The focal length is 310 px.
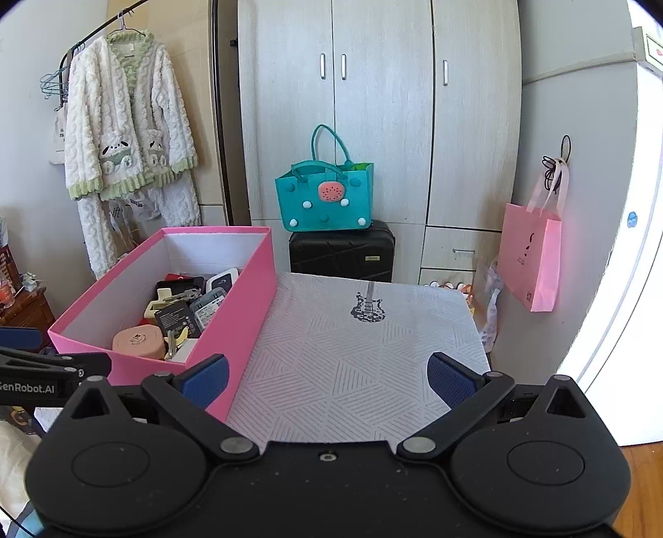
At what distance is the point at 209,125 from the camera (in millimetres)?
1126

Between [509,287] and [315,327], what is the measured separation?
29.42 inches

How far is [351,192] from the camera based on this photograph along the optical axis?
3.111 feet

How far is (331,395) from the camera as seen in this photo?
0.330 m

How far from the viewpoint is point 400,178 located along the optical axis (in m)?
1.068

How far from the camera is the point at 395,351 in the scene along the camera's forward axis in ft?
1.270

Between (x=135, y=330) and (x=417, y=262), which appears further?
(x=417, y=262)

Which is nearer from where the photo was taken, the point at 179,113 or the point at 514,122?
the point at 514,122

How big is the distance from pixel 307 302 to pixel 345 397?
18.9cm

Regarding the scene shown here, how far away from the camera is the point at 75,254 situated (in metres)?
1.267

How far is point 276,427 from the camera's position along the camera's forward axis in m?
0.292

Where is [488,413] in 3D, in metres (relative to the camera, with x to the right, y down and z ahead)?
(0.041, 0.032, 0.066)

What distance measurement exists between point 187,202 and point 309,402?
48.78 inches

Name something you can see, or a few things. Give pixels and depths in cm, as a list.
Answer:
- black suitcase [342,253]: 101.2 cm
- pink bag [533,261]: 72.4 cm
- white patterned tablecloth [356,356]: 38.3 cm
- teal bag [327,199]: 94.6 cm

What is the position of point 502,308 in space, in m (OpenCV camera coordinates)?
(0.704, 0.082, 1.087)

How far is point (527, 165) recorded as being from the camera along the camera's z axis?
90.3cm

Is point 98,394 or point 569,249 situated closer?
point 98,394

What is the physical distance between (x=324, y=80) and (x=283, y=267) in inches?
31.11
